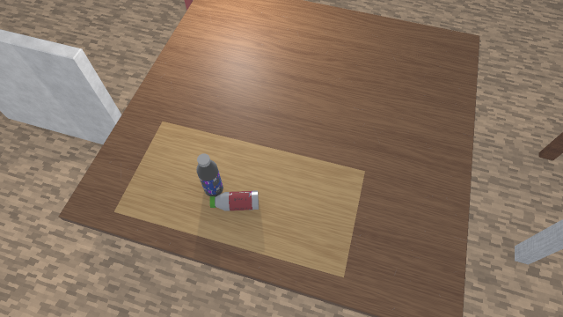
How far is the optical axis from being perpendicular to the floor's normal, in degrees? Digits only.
60
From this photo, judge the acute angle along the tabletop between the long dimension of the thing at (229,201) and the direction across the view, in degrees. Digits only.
3
